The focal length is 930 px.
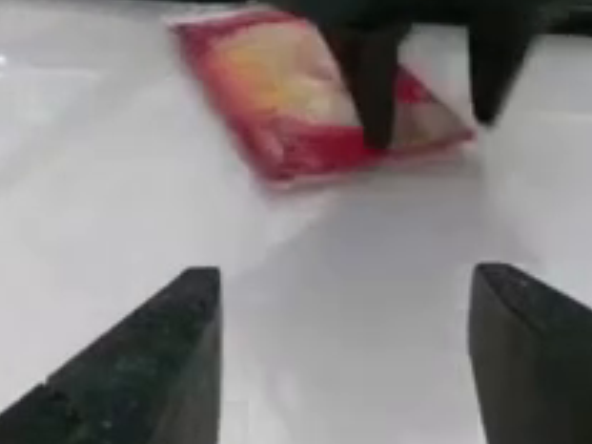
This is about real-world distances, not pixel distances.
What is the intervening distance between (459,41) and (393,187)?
0.17m

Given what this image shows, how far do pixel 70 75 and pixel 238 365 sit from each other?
22.3cm

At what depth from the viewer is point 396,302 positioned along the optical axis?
1.173 feet

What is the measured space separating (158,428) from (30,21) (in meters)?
0.50

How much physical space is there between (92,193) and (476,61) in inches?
7.21

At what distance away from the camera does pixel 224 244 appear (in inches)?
14.87

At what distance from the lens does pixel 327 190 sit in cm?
41.3

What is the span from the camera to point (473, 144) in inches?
17.85

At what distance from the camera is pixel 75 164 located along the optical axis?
0.41 meters

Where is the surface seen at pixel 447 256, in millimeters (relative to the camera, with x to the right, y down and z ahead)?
(61, 13, 383)

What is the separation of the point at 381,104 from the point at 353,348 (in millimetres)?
126

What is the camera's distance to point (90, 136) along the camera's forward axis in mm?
435

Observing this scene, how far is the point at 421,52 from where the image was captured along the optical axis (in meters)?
0.53

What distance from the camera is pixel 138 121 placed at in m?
0.45

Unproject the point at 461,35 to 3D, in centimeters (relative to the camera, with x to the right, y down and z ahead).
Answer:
(9.9, -11.3, 55.5)

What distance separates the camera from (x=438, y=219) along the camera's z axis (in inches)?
15.84

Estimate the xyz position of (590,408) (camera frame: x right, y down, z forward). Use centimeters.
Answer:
(2.4, 1.5, 7.8)

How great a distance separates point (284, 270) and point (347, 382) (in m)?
0.06
